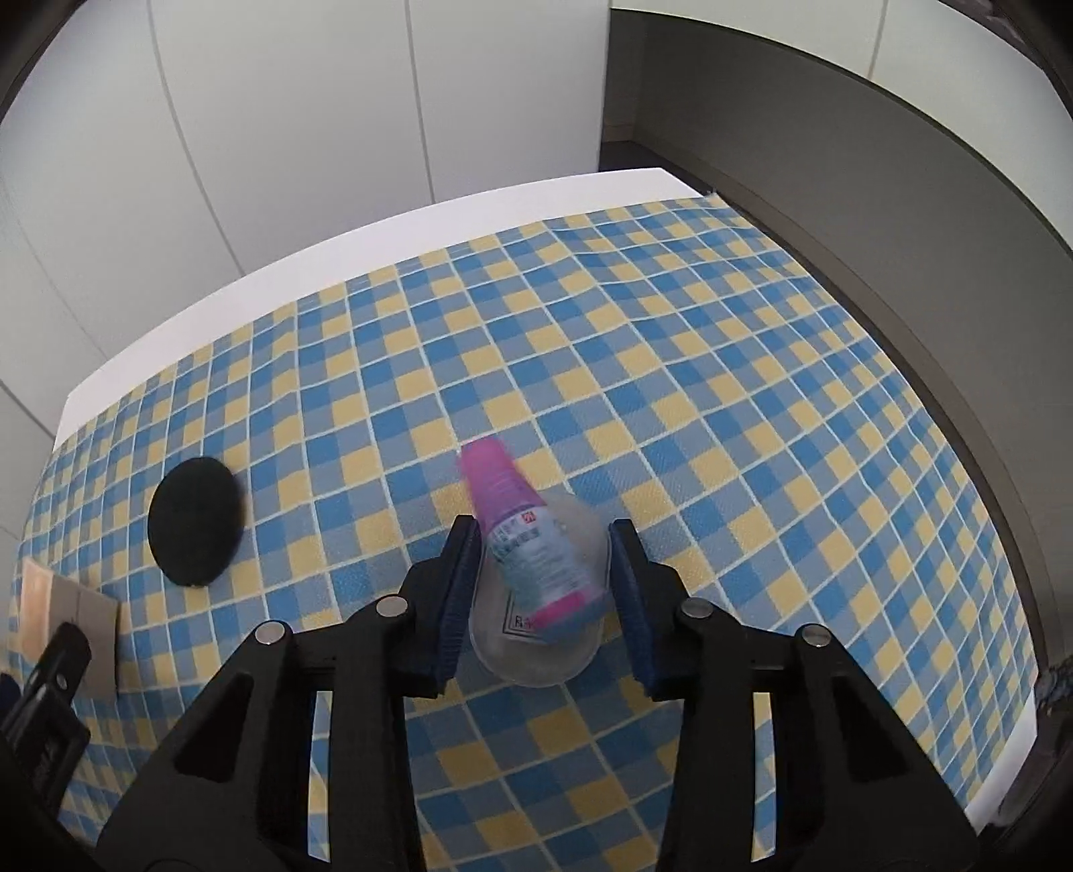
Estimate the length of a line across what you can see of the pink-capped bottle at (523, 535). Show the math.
Actual size: about 1.9 cm
Endpoints: (492, 557), (553, 516)
Apparent size = sqrt((553 - 492)^2 + (557 - 516)^2) = 73 px
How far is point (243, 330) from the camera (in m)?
0.20
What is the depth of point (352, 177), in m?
0.70
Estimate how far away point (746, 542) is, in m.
0.13
